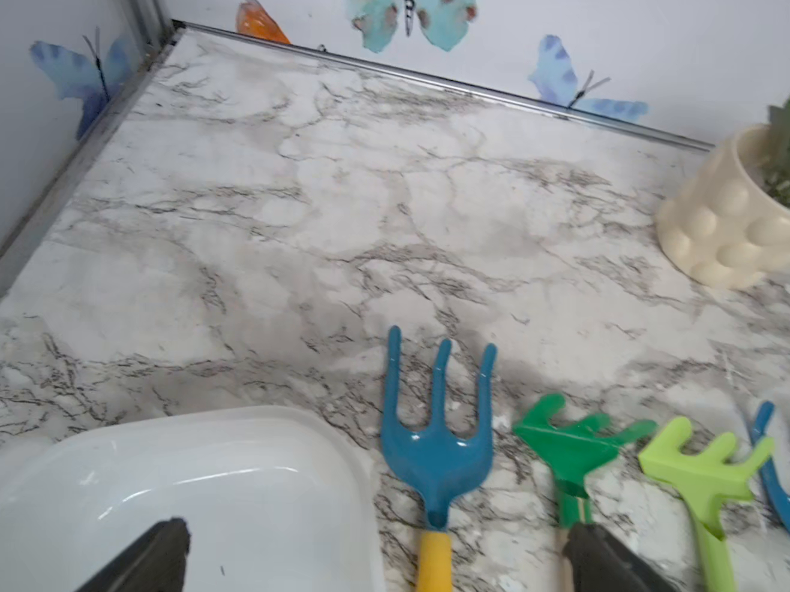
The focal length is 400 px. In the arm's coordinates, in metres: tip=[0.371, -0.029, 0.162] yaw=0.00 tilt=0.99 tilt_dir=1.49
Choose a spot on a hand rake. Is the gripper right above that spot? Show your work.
Hand rake: pixel (443, 463)
Where the gripper would land: (341, 552)
Gap right in the picture ≈ 0.059 m
Gap up in the picture ≈ 0.044 m
Picture right, in the arm's axes = (cos(yaw), sin(yaw)) = (cos(0.00), sin(0.00)) = (1.000, 0.000)
Picture up, in the arm's axes = (-sin(yaw), cos(yaw)) = (0.000, 1.000)
Move = gap right × picture right + gap up × picture up = 0.059 × (1.000, 0.000) + 0.044 × (0.000, 1.000) = (0.059, 0.044) m
Target = tip + move = (0.371, -0.029) + (0.059, 0.044) = (0.430, 0.015) m
Distance to move = √(0.059² + 0.044²) = 0.074 m
Lined up (within 0.02 m)? 0.074 ≥ 0.02, so no
